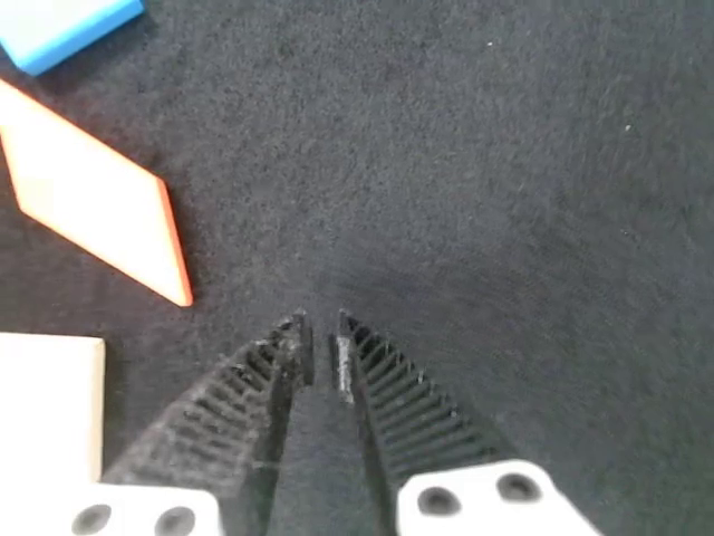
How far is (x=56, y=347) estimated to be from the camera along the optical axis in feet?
0.460

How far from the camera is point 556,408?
15.6cm

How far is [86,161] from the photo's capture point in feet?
0.438

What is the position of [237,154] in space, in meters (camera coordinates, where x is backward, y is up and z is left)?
(-0.143, 0.030, 0.032)

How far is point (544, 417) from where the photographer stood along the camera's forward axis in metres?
0.156

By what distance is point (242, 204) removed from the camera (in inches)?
5.68

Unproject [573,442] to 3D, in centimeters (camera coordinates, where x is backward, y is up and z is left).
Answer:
(-15.7, -5.6, -6.9)

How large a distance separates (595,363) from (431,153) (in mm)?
81

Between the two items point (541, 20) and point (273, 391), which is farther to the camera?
point (541, 20)

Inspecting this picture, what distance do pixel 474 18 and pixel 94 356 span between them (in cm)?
14.4

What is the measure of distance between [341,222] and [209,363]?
0.183 ft

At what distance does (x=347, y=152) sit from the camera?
0.146 meters

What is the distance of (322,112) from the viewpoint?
0.473 ft

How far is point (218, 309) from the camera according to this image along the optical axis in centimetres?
14.6

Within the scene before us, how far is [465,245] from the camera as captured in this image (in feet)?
0.492

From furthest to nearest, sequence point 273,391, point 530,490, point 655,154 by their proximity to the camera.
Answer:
point 655,154 → point 273,391 → point 530,490

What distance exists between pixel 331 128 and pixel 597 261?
8.9 cm

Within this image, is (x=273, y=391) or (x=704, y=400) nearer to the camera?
(x=273, y=391)

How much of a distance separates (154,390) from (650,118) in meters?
0.166

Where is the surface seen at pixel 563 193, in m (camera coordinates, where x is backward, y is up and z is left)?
(-0.151, 0.020, -0.063)

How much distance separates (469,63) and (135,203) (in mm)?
101

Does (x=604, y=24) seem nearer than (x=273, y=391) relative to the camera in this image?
No

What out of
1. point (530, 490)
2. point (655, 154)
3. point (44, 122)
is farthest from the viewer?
point (655, 154)
